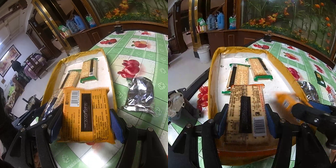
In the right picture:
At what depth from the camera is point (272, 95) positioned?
7.26 inches

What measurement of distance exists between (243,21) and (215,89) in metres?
1.457

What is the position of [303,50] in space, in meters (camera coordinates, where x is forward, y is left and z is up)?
(0.528, -0.438, 0.277)

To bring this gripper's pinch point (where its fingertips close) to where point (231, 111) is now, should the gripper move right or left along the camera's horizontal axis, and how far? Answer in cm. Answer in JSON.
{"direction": "left", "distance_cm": 1.9}

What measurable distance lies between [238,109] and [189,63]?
7.543 feet

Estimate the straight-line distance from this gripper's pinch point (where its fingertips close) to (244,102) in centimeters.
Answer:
1.9

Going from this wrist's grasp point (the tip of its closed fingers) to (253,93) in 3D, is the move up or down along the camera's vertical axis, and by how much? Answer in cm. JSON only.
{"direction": "up", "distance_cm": 2.1}

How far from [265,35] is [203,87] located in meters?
0.548

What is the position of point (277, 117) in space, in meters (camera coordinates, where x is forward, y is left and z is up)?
(0.085, -0.030, -0.039)

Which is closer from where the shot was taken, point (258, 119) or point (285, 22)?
point (258, 119)

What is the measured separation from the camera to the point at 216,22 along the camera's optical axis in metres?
1.073

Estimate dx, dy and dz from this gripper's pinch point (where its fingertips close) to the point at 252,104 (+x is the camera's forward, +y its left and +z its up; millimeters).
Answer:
(-17, -10, 7)

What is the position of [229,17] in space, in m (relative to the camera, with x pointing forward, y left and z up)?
(1.024, 0.382, 1.200)

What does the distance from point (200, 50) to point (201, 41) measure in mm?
239

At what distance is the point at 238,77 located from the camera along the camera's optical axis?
0.603 feet

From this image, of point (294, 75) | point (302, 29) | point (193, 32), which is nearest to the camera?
point (294, 75)

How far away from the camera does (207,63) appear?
1608mm

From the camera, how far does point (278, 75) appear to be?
0.784 feet

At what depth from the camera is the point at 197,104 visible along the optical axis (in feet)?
0.472

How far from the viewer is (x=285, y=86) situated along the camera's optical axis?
0.210 metres

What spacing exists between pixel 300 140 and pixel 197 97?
207 mm

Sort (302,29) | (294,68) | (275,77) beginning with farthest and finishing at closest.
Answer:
(302,29)
(294,68)
(275,77)

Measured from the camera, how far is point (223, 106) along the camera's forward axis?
0.478 ft

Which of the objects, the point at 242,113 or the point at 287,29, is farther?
the point at 287,29

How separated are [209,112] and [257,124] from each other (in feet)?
0.218

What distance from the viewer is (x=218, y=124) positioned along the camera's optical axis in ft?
0.226

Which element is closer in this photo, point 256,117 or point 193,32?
point 256,117
